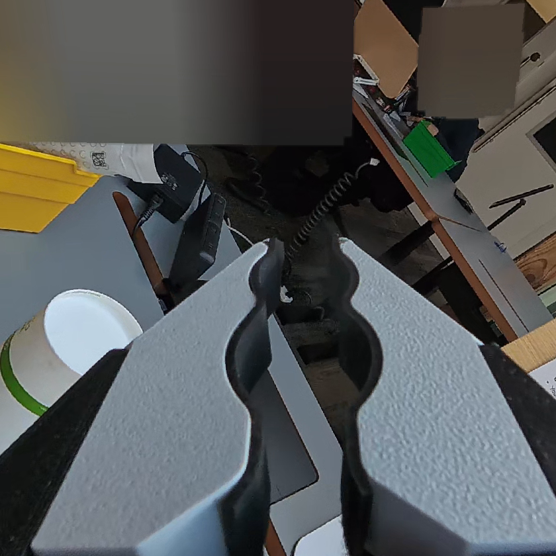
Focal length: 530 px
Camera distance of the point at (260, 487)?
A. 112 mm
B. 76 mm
B
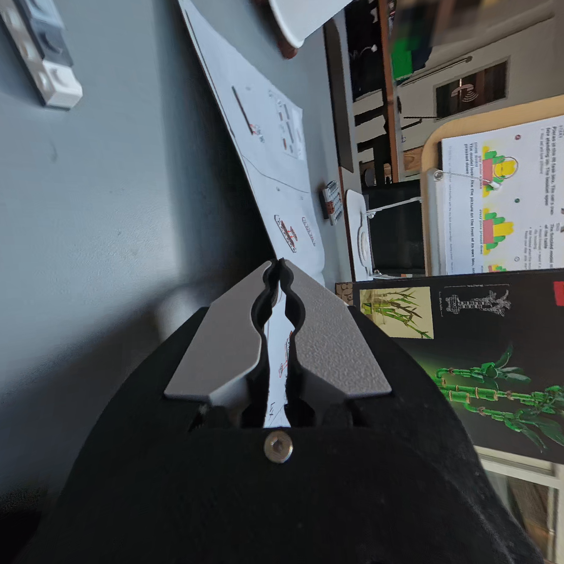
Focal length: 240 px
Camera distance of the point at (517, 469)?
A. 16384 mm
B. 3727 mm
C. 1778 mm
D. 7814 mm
B
